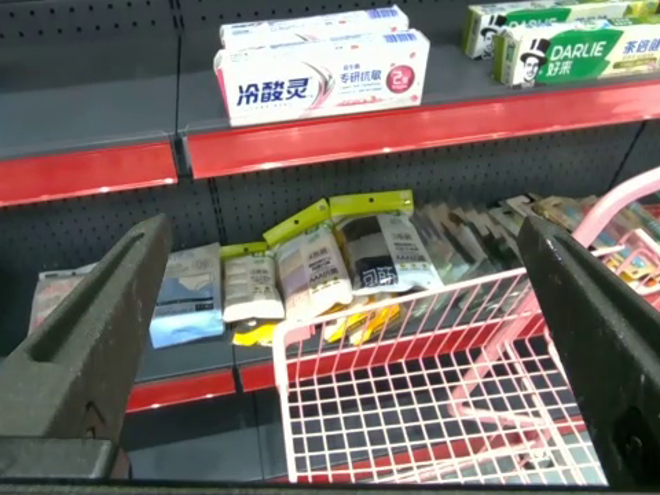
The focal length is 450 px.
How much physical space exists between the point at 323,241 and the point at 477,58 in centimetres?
38.3

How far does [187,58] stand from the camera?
0.555m

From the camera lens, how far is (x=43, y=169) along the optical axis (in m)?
0.393

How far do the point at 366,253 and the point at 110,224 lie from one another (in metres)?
0.465

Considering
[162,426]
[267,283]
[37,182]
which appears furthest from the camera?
[162,426]

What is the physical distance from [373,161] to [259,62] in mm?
485

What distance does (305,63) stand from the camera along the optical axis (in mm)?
399

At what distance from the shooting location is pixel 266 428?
1.027 m

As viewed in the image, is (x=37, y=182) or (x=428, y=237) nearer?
(x=37, y=182)

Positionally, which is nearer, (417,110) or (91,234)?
(417,110)

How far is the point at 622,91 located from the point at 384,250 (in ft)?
1.271

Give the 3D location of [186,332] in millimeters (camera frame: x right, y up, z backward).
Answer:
(-231, -136, -726)

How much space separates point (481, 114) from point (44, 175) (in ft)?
1.388

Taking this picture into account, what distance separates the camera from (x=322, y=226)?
0.823 m

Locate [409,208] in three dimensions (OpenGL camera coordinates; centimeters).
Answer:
(15.4, 7.6, -89.5)

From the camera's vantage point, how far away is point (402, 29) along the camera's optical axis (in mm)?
463

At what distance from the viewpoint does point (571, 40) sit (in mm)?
467

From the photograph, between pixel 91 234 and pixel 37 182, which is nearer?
pixel 37 182

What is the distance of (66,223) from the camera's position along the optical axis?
2.608ft

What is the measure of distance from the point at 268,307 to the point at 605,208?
490 mm

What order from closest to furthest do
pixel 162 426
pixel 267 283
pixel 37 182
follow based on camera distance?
pixel 37 182
pixel 267 283
pixel 162 426

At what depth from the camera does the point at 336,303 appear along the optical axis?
0.732 m

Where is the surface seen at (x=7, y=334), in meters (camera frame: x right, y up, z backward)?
(-0.554, -0.150, -0.758)
